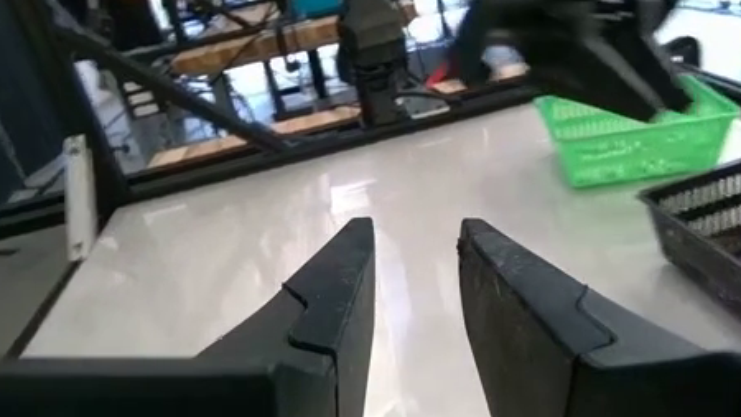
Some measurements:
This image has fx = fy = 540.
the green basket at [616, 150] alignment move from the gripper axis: right by 196 millimeters, then down by 102 millimeters
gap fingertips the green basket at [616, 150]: 405 millimeters
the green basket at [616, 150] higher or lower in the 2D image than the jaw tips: higher
